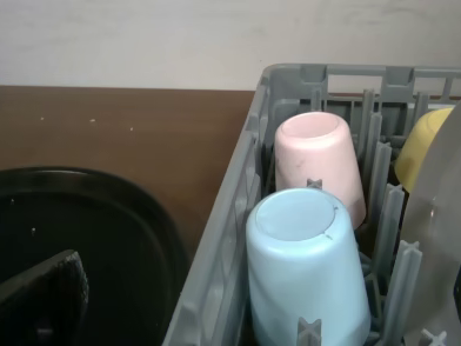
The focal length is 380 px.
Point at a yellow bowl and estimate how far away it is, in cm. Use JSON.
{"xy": [426, 128], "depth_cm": 31.9}
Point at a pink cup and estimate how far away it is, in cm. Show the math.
Pixel: (313, 150)
Endpoints: (275, 179), (356, 166)
Size in the image = √((356 − 275)² + (179 − 166)²) = 82 px
Actual size ≈ 6.4 cm
Distance from the camera = focal length × actual size ÷ size in the image = 380 × 6.4 ÷ 82 = 29.7 cm
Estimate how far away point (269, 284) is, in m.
0.198
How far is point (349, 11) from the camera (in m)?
0.557
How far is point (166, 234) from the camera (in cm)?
32.3
